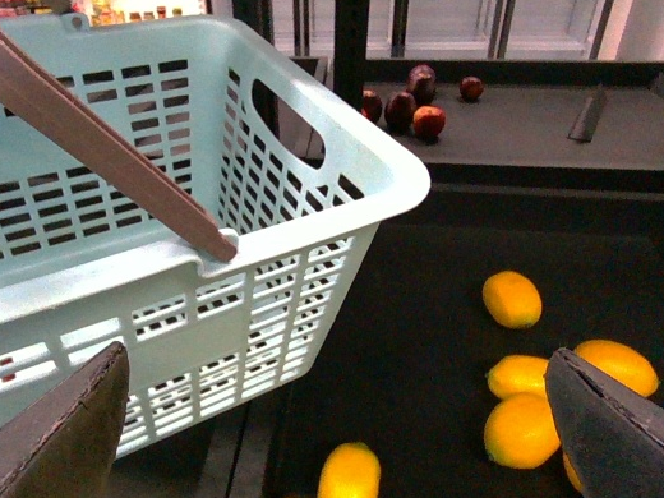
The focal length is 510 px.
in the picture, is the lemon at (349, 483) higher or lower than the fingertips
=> The lemon at (349, 483) is lower in the picture.
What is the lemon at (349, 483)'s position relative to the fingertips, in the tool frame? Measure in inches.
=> 1.6 inches to the right, 13.3 inches down and 8.4 inches forward, relative to the hand.
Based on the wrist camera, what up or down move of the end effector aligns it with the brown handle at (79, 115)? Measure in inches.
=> Looks like 1.1 inches up.
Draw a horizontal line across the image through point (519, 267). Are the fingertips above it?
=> No.
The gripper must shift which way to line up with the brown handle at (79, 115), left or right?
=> left
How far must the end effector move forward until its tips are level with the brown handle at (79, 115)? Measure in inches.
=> I'd say 3.0 inches.
